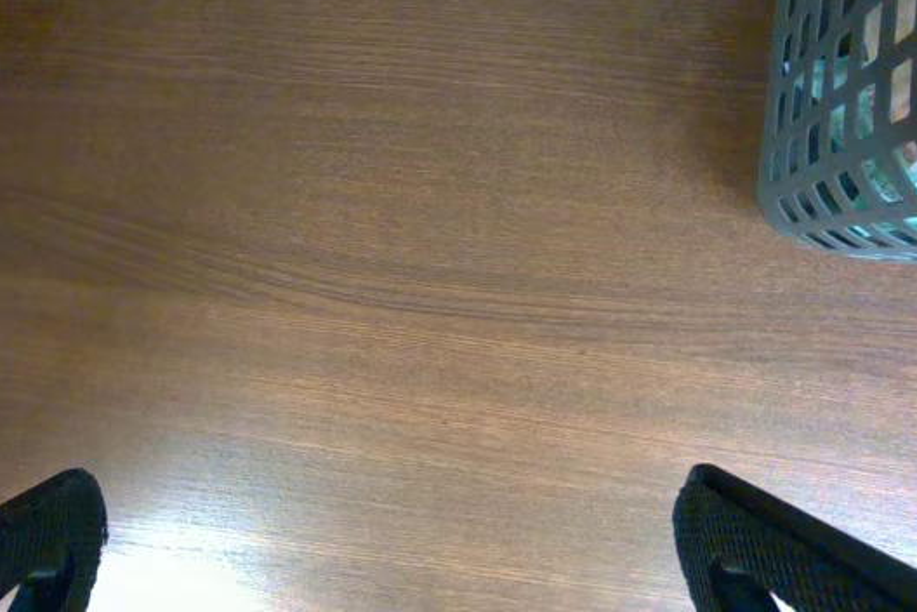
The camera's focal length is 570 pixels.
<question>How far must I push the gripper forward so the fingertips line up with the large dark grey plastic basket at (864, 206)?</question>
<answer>Around 7.1 in</answer>
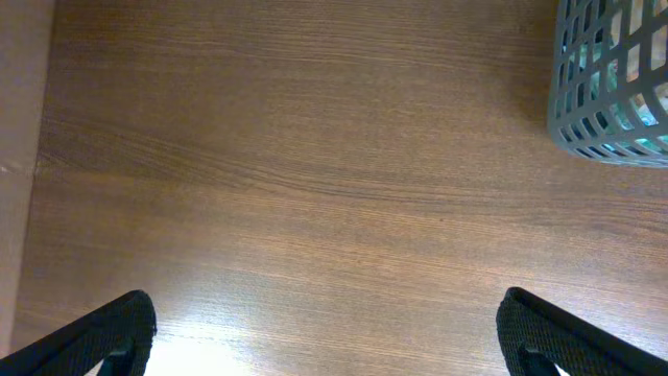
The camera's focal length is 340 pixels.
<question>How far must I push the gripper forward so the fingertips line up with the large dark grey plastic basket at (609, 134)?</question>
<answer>Around 7.2 in</answer>
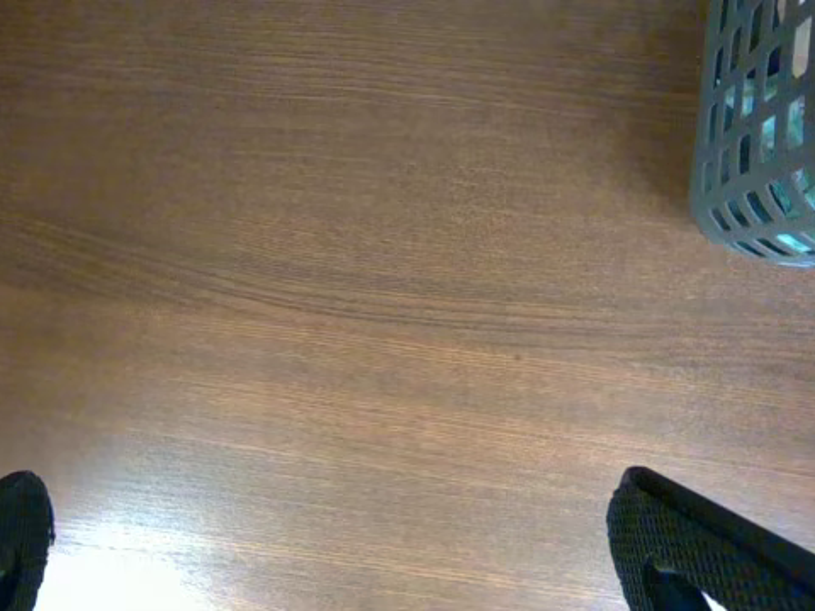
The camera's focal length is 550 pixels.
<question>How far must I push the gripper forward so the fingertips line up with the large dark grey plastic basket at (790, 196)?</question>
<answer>Around 7.0 in</answer>
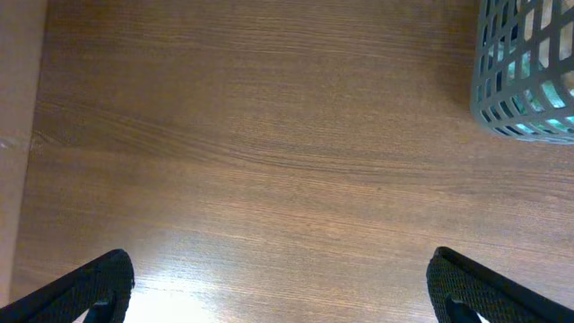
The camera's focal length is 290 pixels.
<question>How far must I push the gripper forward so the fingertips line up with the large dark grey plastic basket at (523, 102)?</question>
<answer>Around 7.0 in</answer>
